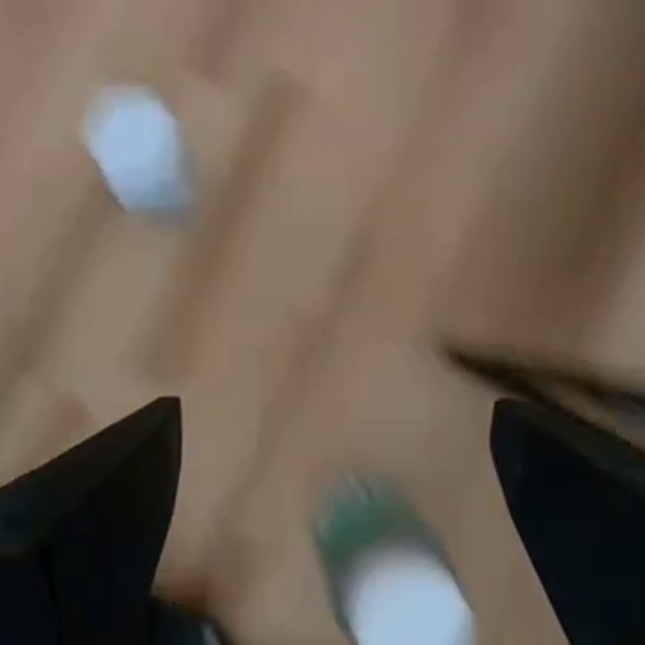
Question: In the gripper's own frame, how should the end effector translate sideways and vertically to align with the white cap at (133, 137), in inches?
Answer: 3.2 in left, 1.9 in up.

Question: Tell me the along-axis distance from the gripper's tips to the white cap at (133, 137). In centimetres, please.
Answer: 18.1 cm.

